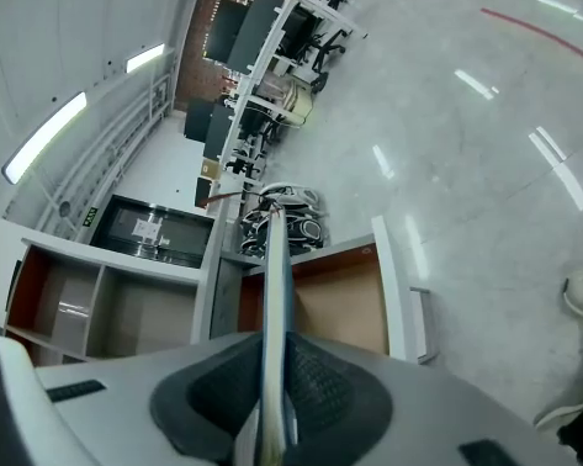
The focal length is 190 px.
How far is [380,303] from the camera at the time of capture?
20.1cm

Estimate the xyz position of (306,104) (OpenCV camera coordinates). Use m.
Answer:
(0.184, -1.481, 1.907)

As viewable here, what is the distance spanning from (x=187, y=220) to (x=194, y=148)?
1.93m

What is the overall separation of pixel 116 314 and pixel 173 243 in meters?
3.19

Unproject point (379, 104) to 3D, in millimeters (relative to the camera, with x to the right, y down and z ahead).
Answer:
(558, -814, 995)

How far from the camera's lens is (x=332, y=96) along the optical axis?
5.162ft

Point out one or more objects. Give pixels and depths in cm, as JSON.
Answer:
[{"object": "open drawer", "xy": [346, 300], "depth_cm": 22.5}]

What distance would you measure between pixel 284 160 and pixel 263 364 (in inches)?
98.44

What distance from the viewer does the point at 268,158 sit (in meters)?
3.19

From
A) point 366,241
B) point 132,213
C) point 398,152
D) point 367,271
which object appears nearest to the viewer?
point 366,241

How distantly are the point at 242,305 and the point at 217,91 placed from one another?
17.940ft

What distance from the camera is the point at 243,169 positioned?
3.50m

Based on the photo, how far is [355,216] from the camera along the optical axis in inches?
39.91

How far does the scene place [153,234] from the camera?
296.4 centimetres

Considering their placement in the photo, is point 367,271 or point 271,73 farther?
point 271,73

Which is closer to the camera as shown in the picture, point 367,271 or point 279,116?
point 367,271

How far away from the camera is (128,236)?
2.71 m

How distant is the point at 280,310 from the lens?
102 mm
